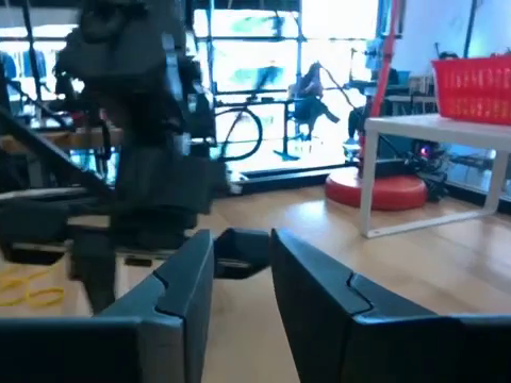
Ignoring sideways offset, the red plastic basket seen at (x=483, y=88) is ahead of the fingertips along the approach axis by 218 millimeters.
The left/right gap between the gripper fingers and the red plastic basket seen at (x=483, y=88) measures 223 millimeters right.
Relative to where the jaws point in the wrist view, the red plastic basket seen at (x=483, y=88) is 33 millimeters up.
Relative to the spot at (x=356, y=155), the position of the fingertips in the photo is lower.
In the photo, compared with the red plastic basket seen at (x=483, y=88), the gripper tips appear lower.
